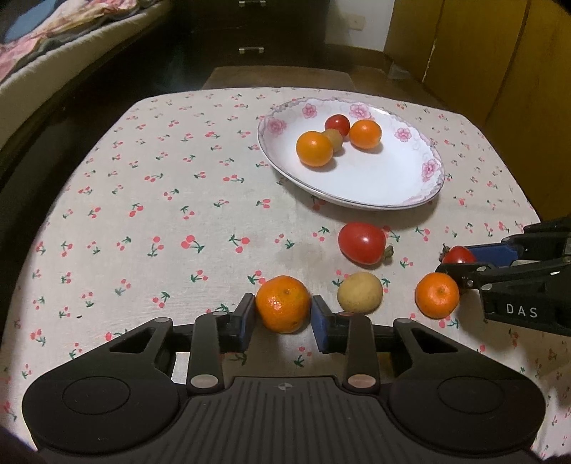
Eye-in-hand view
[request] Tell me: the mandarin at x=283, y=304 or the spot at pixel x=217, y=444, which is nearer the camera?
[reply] The spot at pixel x=217, y=444
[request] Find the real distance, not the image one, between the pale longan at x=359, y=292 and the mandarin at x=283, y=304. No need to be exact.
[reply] 5 cm
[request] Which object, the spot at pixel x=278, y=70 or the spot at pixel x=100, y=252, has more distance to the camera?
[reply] The spot at pixel x=278, y=70
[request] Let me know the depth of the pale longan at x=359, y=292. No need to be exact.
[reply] 16 cm
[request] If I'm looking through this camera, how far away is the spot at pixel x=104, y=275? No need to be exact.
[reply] 17 cm
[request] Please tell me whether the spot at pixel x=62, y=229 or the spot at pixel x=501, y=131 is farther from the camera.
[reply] The spot at pixel x=501, y=131
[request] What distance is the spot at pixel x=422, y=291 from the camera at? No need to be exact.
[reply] 17 cm
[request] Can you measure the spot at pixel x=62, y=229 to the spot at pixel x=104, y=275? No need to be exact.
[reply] 8 cm
